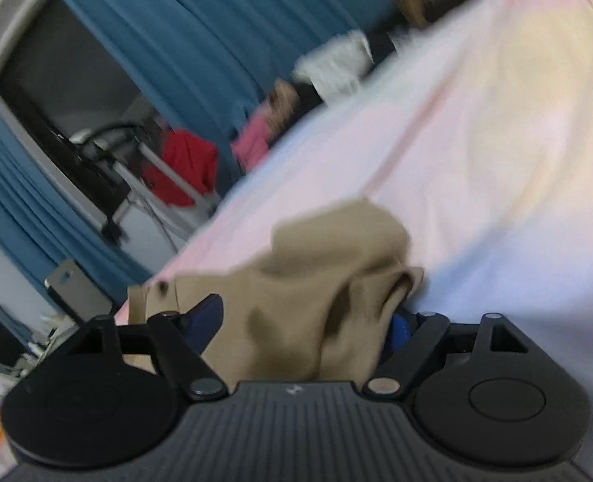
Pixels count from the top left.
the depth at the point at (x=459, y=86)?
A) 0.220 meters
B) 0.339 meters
A) 0.220 meters

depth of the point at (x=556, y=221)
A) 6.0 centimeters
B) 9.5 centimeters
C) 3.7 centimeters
B) 9.5 centimeters

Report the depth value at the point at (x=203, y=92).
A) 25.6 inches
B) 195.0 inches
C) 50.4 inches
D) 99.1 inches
C) 50.4 inches

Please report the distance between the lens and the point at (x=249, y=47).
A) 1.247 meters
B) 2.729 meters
A) 1.247 meters

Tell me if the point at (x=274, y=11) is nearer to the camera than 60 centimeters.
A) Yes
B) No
B) No

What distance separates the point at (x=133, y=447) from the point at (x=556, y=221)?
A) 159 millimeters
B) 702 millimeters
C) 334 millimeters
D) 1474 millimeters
A) 159 millimeters

